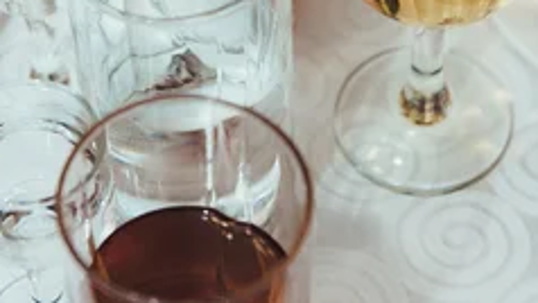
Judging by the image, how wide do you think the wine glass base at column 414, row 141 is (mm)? It measures about 58 mm.
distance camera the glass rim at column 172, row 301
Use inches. Roughly 28.7 in from the viewpoint.
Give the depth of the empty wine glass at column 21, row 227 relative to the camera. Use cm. Approximately 79.8 cm.
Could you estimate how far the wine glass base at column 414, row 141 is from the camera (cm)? 89.2 cm or so.
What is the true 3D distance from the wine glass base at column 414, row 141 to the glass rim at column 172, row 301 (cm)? Roughly 18.1 cm in a straight line.
